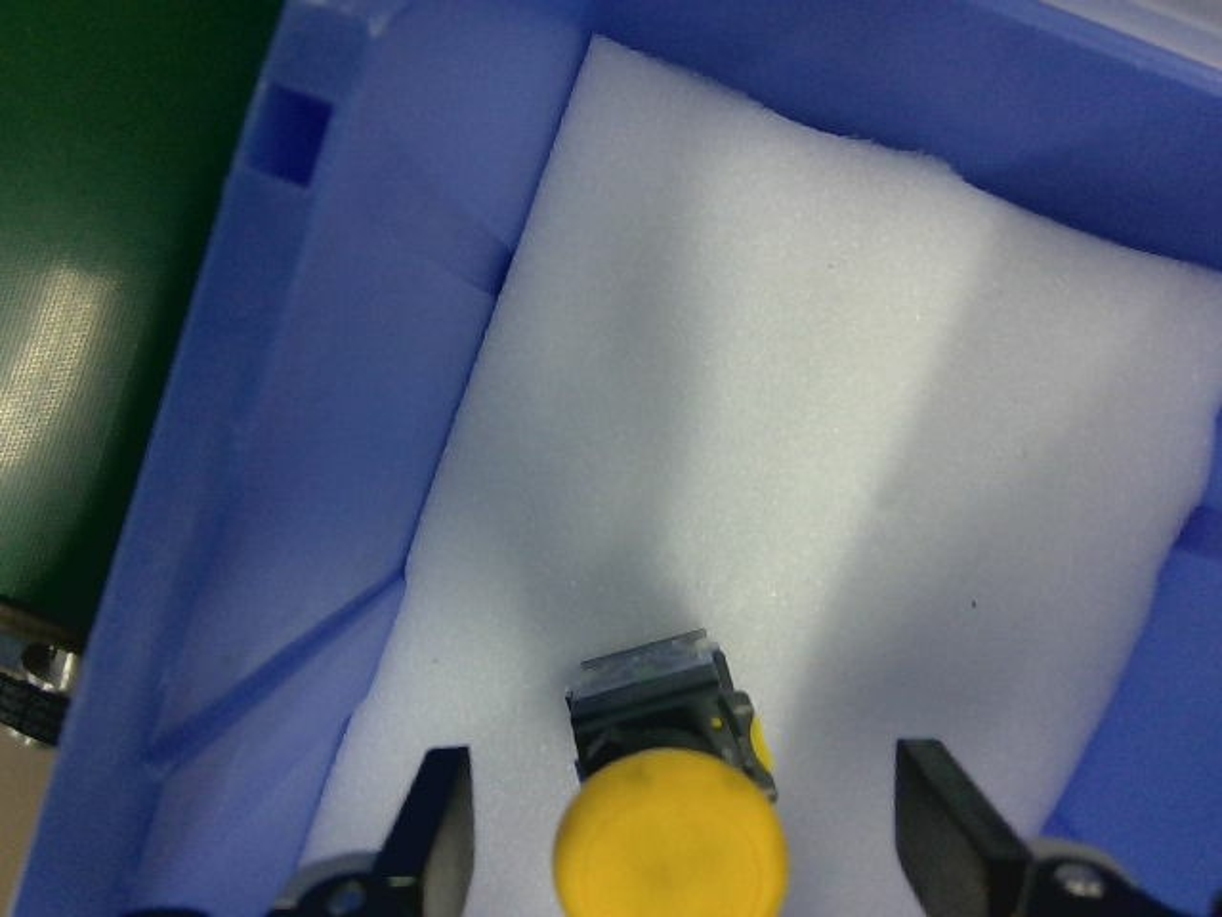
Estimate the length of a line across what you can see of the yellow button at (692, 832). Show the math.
Real span ≈ 3.4 cm
Edges: (558, 832), (781, 832)
Span in the image = 781 - 558 = 223 px
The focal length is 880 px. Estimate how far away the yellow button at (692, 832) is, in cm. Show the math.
Depth = focal length · real span / span in the image = 880 · 3.4 / 223 = 13.4 cm
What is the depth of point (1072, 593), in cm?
21.2
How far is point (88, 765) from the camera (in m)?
0.111
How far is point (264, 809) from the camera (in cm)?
16.9
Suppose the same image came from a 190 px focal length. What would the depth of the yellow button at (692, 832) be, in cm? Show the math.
Depth = focal length · real span / span in the image = 190 · 3.4 / 223 = 2.9 cm
